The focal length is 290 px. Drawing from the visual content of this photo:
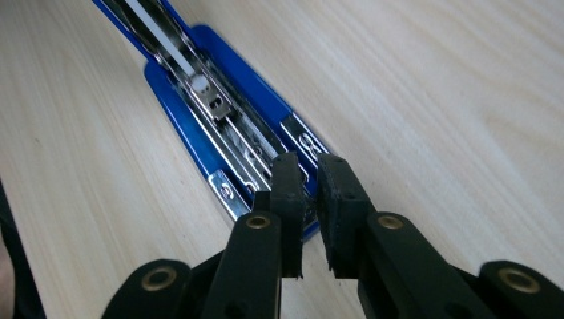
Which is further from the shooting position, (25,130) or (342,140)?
(25,130)

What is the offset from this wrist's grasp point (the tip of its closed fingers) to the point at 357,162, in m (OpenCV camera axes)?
(0.029, -0.005, 0.031)

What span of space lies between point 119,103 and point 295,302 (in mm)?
151

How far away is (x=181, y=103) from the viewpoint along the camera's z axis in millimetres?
152

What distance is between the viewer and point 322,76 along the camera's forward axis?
0.158 metres

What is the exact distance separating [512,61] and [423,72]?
0.141 feet

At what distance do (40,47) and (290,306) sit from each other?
23.0cm

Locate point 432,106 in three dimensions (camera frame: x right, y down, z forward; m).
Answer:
(0.076, -0.026, 0.145)

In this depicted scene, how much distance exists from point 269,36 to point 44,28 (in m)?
0.160

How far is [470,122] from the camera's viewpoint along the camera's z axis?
140 millimetres

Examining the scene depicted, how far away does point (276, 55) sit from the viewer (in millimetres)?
166

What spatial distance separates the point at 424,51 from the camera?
15.3cm

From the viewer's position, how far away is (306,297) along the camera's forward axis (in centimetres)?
13.2

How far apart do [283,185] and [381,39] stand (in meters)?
0.122

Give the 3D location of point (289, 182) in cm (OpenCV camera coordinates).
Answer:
(0.2, 0.6, 7.9)

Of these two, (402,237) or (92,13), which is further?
(92,13)

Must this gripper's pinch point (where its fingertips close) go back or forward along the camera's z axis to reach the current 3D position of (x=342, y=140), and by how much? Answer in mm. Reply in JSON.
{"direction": "forward", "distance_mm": 35}

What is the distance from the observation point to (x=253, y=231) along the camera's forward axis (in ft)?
0.209

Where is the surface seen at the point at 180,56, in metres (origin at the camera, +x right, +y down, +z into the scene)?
(-0.049, -0.050, 0.141)

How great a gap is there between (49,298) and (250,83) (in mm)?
156

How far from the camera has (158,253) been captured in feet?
0.485

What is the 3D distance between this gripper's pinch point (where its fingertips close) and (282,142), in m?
0.030

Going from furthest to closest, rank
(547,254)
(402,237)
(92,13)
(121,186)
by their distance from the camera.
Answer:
(92,13)
(121,186)
(547,254)
(402,237)

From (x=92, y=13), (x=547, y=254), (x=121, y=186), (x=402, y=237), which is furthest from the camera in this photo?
(x=92, y=13)

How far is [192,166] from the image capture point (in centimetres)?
15.7

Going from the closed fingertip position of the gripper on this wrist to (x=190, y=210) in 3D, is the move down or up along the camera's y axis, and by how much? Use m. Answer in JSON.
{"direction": "down", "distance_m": 0.020}

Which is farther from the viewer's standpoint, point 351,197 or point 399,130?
point 399,130
